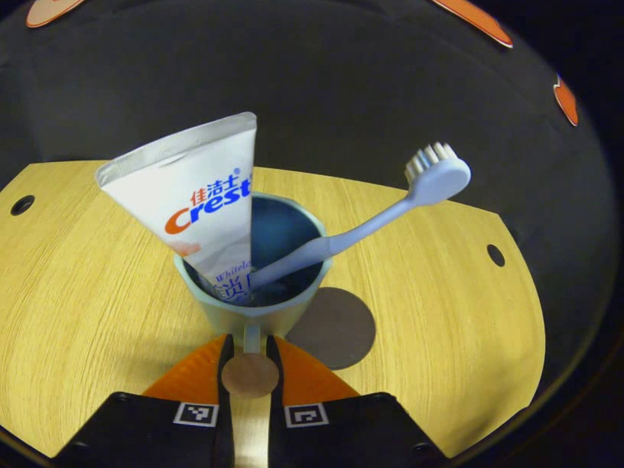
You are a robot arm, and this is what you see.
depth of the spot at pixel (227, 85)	23.6 centimeters
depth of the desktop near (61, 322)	12.5 centimeters
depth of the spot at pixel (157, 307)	18.1 centimeters
